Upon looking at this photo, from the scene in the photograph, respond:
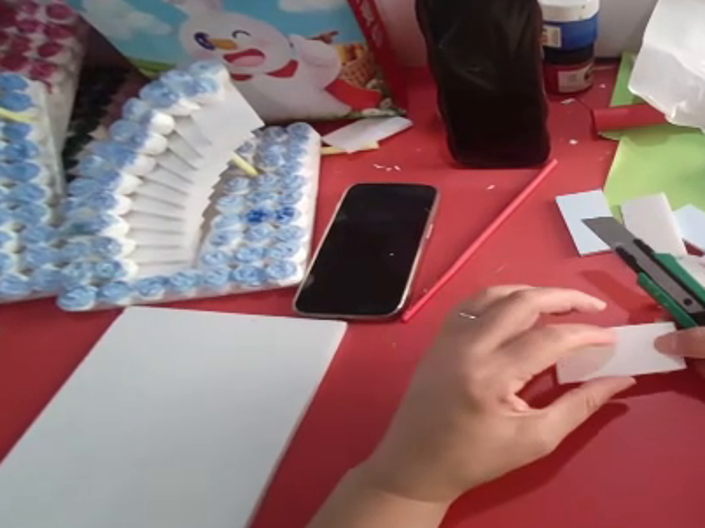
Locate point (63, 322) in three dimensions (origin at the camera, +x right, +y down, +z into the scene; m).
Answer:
(-0.171, 0.050, 0.468)

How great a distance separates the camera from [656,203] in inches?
13.93

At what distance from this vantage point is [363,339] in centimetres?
37.7

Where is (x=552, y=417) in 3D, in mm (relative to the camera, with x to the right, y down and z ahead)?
(90, 99, 248)

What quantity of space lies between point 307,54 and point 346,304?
381 millimetres

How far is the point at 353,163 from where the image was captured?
486mm

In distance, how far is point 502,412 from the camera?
24.1 centimetres

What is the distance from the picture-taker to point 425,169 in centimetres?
45.7

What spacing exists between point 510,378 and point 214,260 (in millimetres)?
252

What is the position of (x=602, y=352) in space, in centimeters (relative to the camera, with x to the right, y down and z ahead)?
(13.1, 6.7, 27.8)

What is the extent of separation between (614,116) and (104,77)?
0.468 metres

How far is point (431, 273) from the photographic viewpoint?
39.0 cm

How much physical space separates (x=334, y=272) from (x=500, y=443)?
1.660ft

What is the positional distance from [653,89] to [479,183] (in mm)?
174

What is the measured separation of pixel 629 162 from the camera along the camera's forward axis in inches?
15.68

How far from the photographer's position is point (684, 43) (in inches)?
14.89

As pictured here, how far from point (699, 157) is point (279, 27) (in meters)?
0.329

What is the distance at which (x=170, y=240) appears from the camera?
0.449 meters

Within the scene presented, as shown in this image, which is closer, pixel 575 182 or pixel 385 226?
pixel 575 182
